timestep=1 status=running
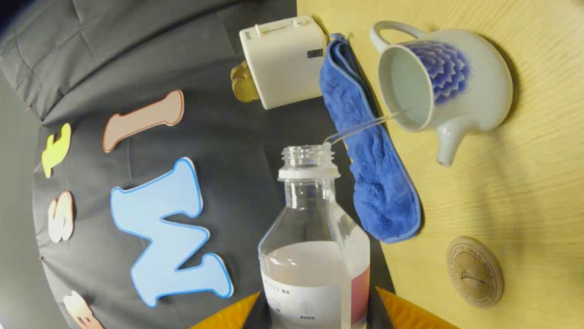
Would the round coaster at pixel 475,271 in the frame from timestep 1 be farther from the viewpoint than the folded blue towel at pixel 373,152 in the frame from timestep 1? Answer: No
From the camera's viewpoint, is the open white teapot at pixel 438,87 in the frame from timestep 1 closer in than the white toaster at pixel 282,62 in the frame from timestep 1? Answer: Yes
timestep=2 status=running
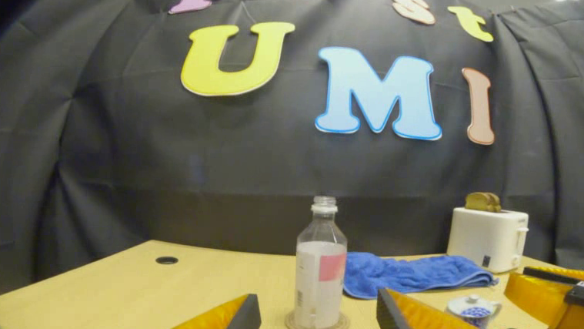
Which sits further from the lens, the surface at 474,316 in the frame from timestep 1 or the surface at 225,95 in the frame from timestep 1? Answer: The surface at 225,95 in the frame from timestep 1, I'd say.
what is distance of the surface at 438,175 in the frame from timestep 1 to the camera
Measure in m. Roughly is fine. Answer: That's 0.24 metres.
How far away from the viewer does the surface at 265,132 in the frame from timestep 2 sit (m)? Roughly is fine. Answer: Maybe 0.67 metres.
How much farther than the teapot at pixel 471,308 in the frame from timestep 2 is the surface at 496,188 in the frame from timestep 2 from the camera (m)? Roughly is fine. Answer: Roughly 0.47 metres farther from the camera.
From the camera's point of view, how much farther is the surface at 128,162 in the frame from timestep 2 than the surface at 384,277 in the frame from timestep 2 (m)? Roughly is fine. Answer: It's 0.25 metres deeper.
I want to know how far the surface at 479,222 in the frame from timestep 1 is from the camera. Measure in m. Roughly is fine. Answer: Roughly 0.18 metres from the viewpoint.
